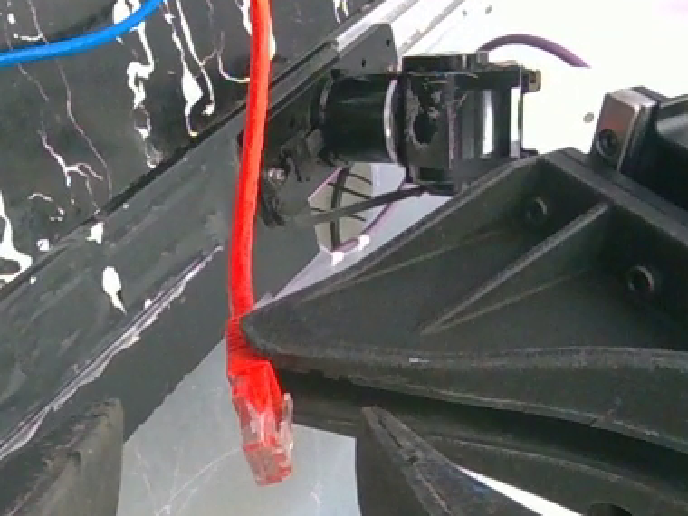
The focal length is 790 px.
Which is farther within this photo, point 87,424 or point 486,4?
point 486,4

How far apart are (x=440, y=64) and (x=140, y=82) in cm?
18.6

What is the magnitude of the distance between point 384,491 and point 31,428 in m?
0.312

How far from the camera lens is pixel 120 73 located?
1.350 ft

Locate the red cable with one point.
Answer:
[250,100]

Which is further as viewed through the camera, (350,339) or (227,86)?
(227,86)

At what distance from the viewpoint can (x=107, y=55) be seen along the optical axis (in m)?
0.403

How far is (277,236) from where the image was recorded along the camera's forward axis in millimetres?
544

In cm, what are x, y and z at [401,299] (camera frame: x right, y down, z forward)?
(1.1, 0.9, 16.8)

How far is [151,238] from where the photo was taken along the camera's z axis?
0.444 m

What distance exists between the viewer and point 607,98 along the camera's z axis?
0.582 ft

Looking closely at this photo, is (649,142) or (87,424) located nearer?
(87,424)

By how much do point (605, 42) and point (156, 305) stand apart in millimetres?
509

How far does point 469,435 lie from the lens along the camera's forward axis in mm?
159

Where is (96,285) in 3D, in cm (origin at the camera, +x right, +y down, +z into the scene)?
(-13.4, 1.5, 41.3)

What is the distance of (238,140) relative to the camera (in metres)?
0.501

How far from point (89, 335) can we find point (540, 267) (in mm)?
303

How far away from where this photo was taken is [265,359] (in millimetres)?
160
